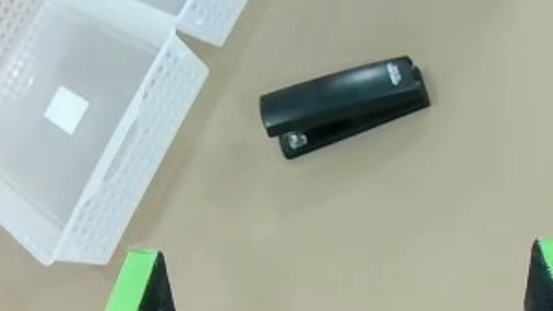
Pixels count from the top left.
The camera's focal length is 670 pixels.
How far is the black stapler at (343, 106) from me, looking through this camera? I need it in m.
0.464m
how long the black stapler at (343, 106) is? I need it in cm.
11.5cm
